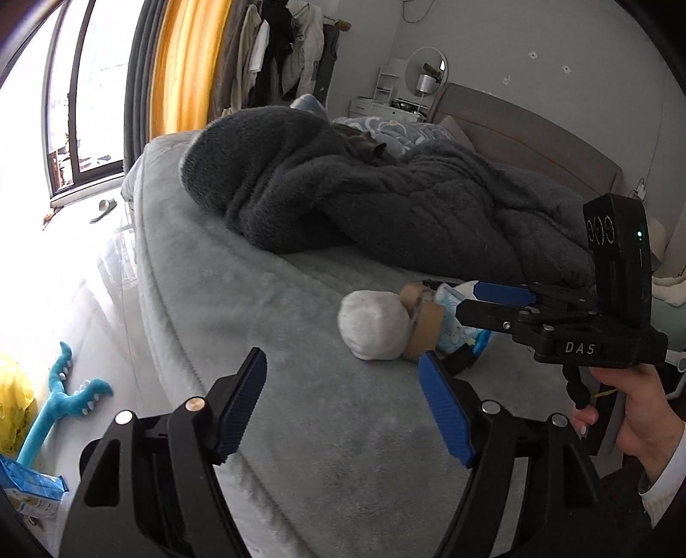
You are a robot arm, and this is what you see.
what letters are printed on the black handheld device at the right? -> DAS
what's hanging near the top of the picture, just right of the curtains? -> Those are clothes hanging up.
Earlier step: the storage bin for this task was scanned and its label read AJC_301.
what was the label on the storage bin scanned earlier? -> AJC_301
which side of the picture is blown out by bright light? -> the left side, by the window
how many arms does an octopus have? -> eight
Is the surface at (x=254, y=339) out past 14 centimetres from the camera? True or false? -> True
How far is the bed located at (x=300, y=429) from where the picture was taken? -> Maybe 16.2 centimetres.
